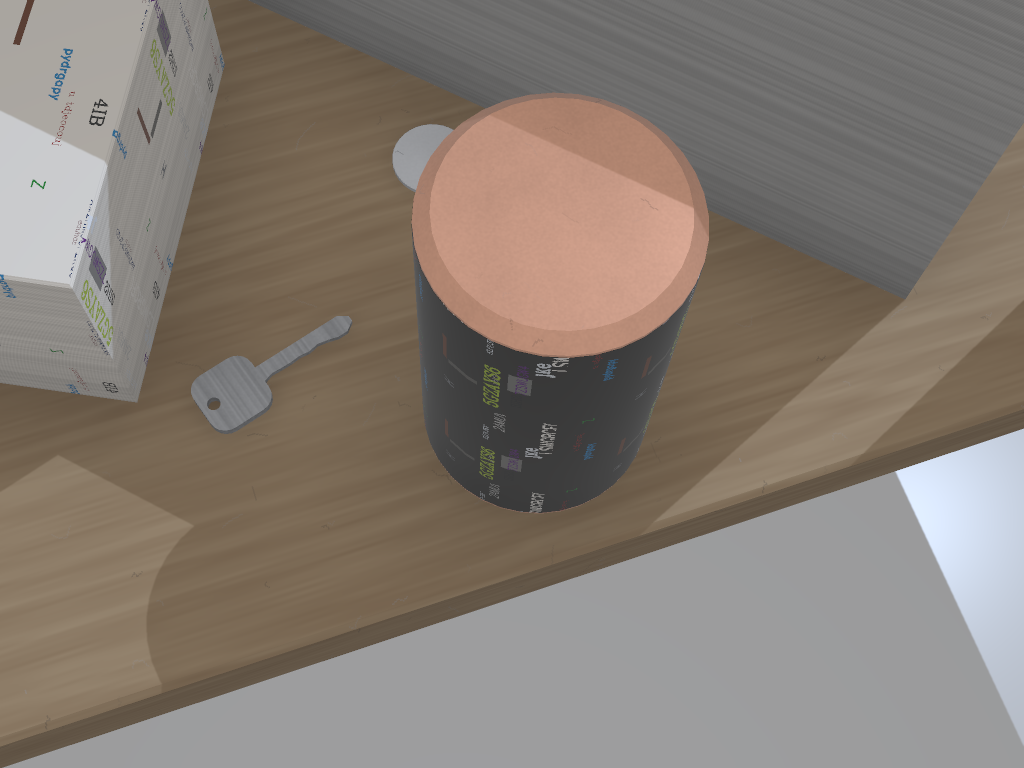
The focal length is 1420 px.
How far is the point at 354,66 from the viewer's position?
468mm

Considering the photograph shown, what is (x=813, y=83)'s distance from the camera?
1.230 feet

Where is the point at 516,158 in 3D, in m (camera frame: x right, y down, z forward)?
(0.001, -0.050, 0.316)

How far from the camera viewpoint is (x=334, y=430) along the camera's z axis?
0.420 meters

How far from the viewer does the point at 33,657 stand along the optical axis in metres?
0.392

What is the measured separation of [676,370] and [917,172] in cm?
9.2

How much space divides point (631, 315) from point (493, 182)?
4.3cm

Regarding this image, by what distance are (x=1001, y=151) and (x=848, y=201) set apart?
57 mm

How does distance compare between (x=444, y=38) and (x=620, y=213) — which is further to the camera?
(x=444, y=38)

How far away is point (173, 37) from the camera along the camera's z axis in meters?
0.404

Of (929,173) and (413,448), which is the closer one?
(929,173)

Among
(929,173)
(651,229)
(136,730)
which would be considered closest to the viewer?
(651,229)

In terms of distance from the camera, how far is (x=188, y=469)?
414 millimetres

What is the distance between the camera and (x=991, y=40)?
0.331m

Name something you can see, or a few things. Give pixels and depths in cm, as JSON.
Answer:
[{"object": "key", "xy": [250, 381], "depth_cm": 42.2}]

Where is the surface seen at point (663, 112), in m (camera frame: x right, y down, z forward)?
(0.045, -0.080, 0.418)

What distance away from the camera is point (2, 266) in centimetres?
35.0

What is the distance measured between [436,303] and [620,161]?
2.04 inches
